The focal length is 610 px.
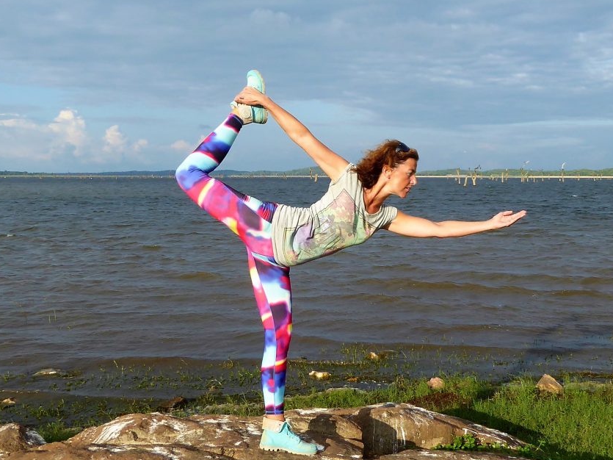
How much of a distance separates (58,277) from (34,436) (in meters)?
15.6

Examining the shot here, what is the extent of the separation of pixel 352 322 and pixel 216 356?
156 inches

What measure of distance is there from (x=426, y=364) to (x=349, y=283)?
7.85 meters

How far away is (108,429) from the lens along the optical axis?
5850mm

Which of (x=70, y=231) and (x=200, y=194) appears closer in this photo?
(x=200, y=194)

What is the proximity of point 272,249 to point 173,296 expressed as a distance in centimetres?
1377

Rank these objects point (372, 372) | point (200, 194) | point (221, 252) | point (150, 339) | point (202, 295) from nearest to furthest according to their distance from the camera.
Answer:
1. point (200, 194)
2. point (372, 372)
3. point (150, 339)
4. point (202, 295)
5. point (221, 252)

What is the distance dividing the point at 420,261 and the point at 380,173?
19.4 m

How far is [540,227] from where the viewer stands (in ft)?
126

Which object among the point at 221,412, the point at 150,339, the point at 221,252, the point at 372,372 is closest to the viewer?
the point at 221,412

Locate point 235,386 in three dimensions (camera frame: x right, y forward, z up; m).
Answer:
(-1.26, 10.96, -2.77)

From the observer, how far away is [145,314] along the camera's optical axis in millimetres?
15951

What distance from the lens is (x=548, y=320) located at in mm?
15305

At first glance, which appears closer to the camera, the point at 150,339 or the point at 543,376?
the point at 543,376

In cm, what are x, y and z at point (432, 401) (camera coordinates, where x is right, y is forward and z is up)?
(180, 875, -246)

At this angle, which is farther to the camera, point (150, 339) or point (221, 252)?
point (221, 252)

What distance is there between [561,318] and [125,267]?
15.2m

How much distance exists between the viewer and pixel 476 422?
26.3 ft

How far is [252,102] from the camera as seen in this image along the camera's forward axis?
5103 mm

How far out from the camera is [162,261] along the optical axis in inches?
951

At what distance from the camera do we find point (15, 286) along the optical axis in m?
19.6

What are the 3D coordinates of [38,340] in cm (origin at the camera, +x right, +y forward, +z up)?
(-593, 1389, -245)

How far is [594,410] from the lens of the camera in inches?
313
